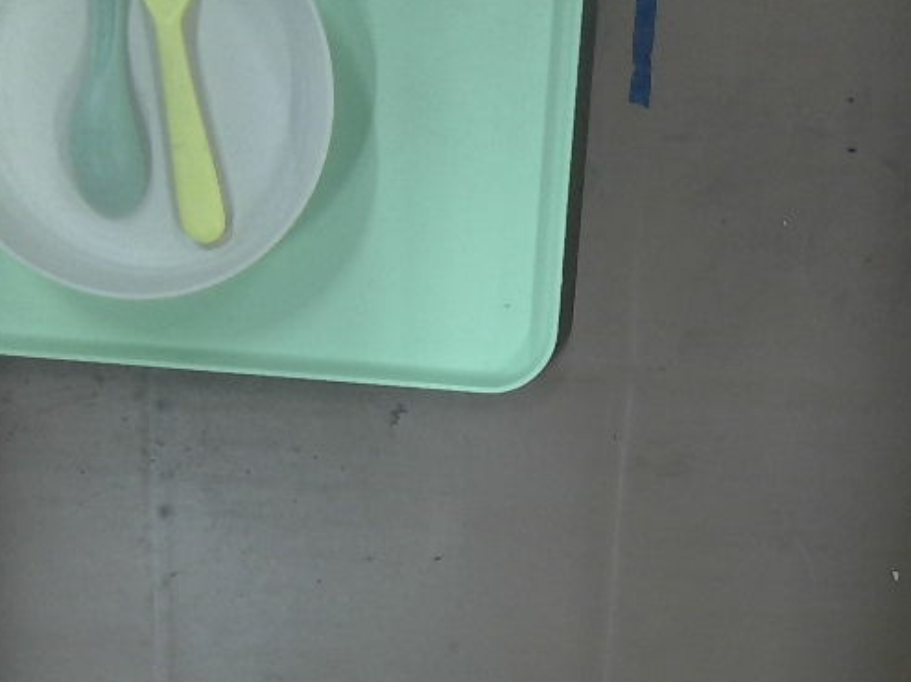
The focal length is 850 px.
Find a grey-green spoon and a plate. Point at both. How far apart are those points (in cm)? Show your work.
Grey-green spoon: at (109, 139), depth: about 42.4 cm
Plate: at (260, 47), depth: about 41.6 cm
Gap across the image: about 8.9 cm
Depth gap = 42.4 - 41.6 = 0.8 cm
Distance = sqrt(gap across the image^2 + depth gap^2) = sqrt(8.9^2 + 0.8^2) = 8.9 cm
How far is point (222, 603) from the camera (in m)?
0.472
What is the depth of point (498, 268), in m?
0.439
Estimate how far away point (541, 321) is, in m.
0.444
